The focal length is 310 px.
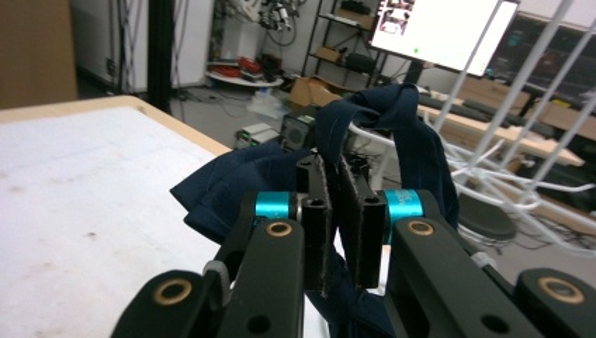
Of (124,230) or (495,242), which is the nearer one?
(124,230)

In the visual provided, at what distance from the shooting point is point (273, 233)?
70 mm

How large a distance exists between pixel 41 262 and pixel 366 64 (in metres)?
2.96

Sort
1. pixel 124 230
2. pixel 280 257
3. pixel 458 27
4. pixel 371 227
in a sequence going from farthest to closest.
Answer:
pixel 458 27
pixel 124 230
pixel 371 227
pixel 280 257

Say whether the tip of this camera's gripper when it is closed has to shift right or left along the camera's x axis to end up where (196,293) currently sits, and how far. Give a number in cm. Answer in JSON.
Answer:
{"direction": "left", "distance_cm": 2.7}

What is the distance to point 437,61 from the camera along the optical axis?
5.009 feet

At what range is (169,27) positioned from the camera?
125.5 cm

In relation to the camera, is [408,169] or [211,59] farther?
[211,59]

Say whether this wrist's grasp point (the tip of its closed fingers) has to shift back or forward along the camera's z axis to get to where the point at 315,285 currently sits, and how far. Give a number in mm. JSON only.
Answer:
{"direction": "back", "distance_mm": 27}

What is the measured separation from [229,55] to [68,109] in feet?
8.64

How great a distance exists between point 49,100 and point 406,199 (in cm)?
217.6

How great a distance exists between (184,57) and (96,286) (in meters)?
2.45

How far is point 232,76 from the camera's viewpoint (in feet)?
9.24

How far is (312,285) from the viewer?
85 mm

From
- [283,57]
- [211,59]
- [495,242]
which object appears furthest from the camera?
[283,57]

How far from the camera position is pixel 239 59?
2.93 m

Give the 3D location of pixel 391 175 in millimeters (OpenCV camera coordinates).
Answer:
(707, 42, 2283)

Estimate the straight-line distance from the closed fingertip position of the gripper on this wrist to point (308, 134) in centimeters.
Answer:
157.7

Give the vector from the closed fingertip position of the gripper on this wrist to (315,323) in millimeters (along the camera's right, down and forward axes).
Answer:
(10, 151, 204)

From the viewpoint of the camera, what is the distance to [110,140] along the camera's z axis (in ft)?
1.68

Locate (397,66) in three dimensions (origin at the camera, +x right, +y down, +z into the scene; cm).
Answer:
(94.0, -96.4, 285.4)

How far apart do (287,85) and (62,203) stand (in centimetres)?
300.7

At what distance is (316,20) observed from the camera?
119.76 inches

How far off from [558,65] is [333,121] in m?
1.76

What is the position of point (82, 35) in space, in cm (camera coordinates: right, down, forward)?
(-136.6, -85.0, 192.4)

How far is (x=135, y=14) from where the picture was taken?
1565 millimetres

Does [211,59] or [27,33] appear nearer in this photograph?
[27,33]
